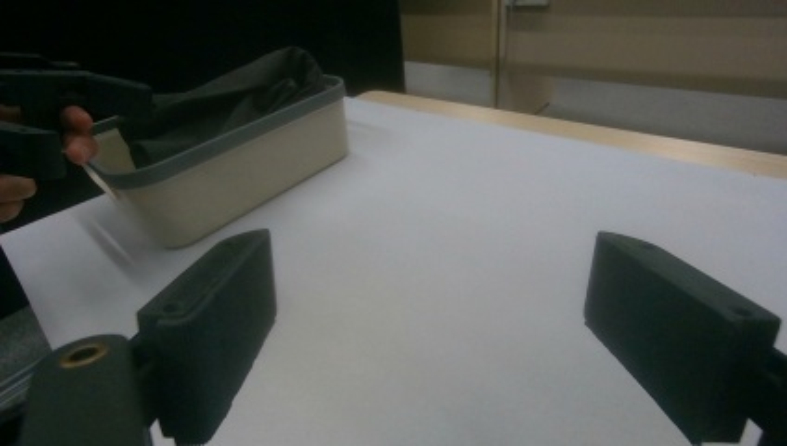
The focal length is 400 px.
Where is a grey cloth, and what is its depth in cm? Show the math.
Position in the image: (195, 116)
Opposite edges: (127, 141), (314, 60)
Size in the image = √((314 − 127)² + (141 − 60)²) = 204 px
True size ≈ 20.3 cm
Depth = focal length × true size ÷ size in the image = 400 × 20.3 ÷ 204 = 39.8 cm
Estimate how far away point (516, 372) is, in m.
0.24
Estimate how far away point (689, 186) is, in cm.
37.2
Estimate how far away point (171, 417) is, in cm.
6.8
